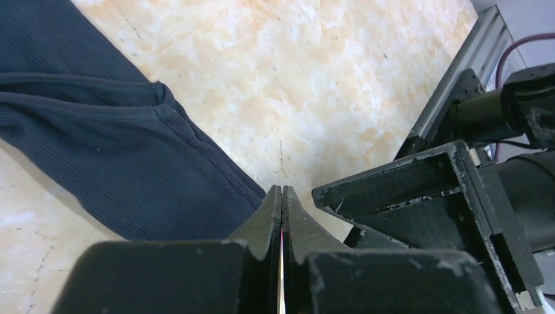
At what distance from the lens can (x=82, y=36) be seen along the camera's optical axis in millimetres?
161

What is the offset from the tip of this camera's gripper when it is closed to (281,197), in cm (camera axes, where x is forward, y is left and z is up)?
(-2.5, 0.0, 0.2)

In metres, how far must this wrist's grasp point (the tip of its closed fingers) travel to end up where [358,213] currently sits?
0.049

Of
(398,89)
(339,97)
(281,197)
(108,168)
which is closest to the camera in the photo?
(281,197)

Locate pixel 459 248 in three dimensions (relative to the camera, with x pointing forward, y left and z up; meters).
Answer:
(0.154, -0.098, -0.050)

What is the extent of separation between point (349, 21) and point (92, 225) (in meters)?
0.300

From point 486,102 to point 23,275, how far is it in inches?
17.17

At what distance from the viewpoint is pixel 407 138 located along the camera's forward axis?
333 millimetres

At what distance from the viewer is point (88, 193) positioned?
149 mm

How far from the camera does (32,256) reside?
0.484 ft

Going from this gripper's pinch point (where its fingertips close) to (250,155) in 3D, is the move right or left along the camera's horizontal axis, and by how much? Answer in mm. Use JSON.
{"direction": "left", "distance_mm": 25}

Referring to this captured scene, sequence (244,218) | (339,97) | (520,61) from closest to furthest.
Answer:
(244,218) → (339,97) → (520,61)

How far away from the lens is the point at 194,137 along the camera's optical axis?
188 mm

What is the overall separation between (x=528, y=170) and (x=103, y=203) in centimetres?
24.8

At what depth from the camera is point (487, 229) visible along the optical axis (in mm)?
139

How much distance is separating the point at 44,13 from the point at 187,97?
0.284 feet

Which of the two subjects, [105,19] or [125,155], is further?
[105,19]

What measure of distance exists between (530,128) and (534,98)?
3.4 cm

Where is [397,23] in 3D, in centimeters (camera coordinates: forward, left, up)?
(35.5, -14.6, 16.9)

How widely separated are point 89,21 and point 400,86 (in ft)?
1.009

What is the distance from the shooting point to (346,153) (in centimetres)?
27.6

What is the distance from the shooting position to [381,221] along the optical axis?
16.2 cm

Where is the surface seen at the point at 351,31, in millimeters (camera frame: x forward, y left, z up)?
(307, -75, 137)

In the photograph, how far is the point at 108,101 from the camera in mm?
163

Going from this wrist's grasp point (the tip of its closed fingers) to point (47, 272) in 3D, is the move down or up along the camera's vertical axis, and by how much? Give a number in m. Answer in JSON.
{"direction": "down", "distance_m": 0.043}

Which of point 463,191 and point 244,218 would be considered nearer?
point 463,191
